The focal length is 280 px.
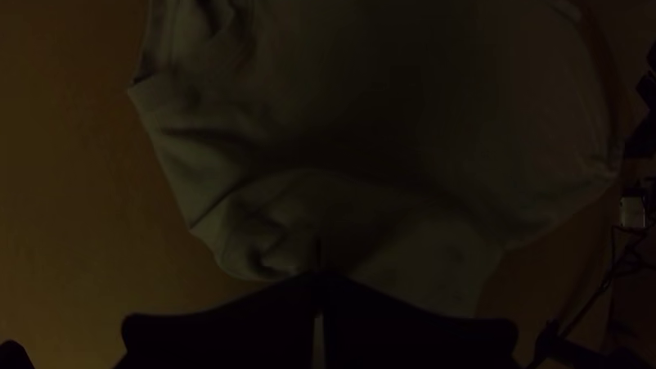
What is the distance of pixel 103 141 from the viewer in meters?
0.149

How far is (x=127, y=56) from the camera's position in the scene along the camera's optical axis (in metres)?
0.155

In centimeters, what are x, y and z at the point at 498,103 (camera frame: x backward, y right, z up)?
(-22.2, 15.9, 7.8)

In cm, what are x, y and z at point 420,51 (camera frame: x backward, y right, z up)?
(-20.4, 7.6, 11.0)

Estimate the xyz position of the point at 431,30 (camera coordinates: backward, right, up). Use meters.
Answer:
(-0.210, 0.091, 0.136)

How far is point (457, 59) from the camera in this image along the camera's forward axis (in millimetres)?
214

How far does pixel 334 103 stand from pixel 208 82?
0.267 ft

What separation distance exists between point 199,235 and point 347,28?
0.584 feet

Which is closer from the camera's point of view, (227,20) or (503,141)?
(227,20)

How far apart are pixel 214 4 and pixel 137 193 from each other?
0.140m

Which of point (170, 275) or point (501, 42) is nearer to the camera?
point (170, 275)

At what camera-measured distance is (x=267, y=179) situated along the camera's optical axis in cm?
14.9

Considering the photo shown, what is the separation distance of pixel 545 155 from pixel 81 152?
41.4 cm

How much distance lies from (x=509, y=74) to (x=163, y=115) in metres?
0.307

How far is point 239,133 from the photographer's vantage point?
0.161 metres

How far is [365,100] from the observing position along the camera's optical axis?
188 millimetres

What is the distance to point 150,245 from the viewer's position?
153 millimetres

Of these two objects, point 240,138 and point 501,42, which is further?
point 501,42

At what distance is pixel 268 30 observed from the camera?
0.176m

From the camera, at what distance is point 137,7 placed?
15.8 cm

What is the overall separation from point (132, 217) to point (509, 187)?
29.4cm
